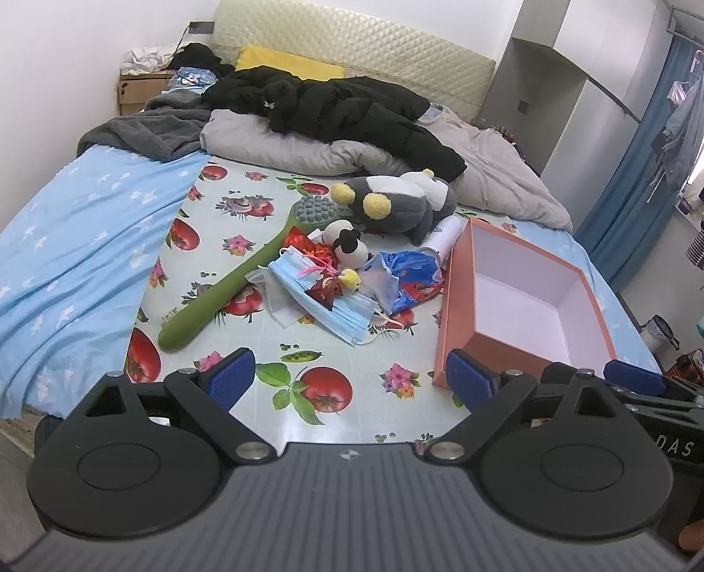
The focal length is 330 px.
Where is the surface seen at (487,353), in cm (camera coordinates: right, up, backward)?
(17.5, -9.8, -39.0)

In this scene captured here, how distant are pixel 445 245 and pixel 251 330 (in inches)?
16.55

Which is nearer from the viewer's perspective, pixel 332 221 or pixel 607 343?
pixel 607 343

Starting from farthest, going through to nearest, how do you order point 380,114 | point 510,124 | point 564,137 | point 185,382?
point 510,124
point 564,137
point 380,114
point 185,382

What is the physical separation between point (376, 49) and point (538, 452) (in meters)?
2.171

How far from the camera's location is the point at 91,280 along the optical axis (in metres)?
0.399

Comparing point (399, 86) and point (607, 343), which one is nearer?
point (607, 343)

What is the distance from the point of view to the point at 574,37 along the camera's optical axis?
3.868 feet

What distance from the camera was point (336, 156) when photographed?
81.6 centimetres

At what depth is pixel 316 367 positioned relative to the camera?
16.92 inches

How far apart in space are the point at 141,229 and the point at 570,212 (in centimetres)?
268.0

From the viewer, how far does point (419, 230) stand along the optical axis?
2.305 ft

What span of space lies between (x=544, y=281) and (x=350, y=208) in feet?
1.534

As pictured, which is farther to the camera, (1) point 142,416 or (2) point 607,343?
(2) point 607,343

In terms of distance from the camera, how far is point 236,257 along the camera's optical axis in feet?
1.790

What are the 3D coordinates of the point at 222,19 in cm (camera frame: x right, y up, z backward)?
(-78.5, 157.0, -143.0)

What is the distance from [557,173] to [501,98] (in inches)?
25.97

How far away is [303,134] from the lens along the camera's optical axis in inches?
33.96

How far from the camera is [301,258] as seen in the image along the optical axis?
528mm

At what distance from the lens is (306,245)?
57.7cm

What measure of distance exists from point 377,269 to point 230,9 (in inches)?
77.55

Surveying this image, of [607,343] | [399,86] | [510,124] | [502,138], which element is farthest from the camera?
[510,124]

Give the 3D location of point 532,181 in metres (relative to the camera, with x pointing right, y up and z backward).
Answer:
(0.758, 0.400, -1.188)
